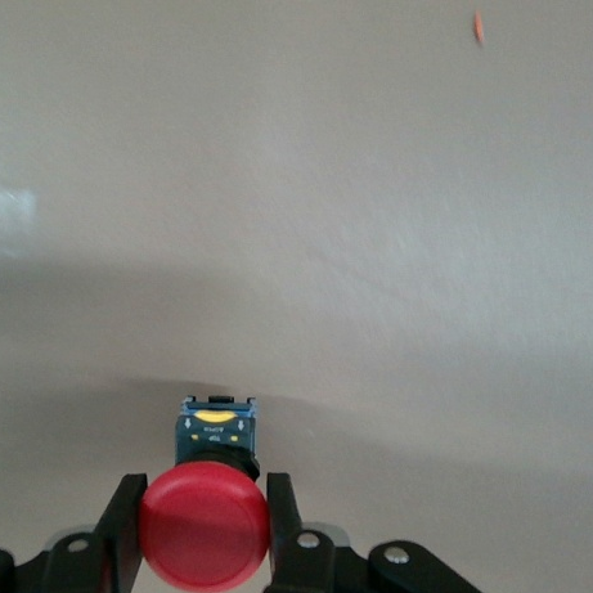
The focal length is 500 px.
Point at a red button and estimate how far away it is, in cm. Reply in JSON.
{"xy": [203, 513], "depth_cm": 14.0}
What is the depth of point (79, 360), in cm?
23.2
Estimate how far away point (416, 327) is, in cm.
23.3
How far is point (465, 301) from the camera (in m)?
0.231
